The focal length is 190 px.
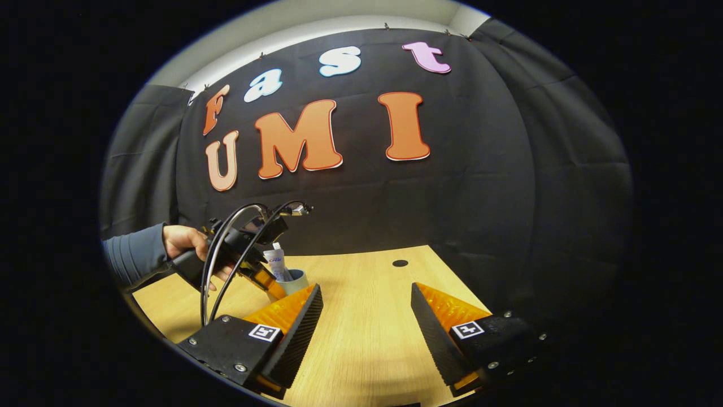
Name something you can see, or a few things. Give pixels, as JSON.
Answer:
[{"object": "grey-blue sleeve", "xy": [133, 257]}]

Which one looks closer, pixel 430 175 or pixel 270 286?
pixel 270 286

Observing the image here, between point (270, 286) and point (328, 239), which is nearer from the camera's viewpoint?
point (270, 286)

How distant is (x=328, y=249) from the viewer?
0.709 metres

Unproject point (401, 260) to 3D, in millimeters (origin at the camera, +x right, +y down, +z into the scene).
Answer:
(130, 196, 575)

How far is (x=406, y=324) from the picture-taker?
0.268 m

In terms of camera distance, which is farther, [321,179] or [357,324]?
[321,179]

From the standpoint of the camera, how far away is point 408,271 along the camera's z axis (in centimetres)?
49.3

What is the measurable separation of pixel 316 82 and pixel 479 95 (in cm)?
68.0

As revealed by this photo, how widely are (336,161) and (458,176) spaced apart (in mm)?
446

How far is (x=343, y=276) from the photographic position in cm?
50.7

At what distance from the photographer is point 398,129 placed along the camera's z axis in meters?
0.573

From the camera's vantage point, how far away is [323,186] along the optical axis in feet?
2.145

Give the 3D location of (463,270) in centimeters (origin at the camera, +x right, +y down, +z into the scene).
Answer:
(44.0, 30.7, 66.3)

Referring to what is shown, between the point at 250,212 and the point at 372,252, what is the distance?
58.3 centimetres

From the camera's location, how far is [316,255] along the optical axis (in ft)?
2.386

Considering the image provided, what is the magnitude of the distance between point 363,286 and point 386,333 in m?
0.192

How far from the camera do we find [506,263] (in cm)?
57.1
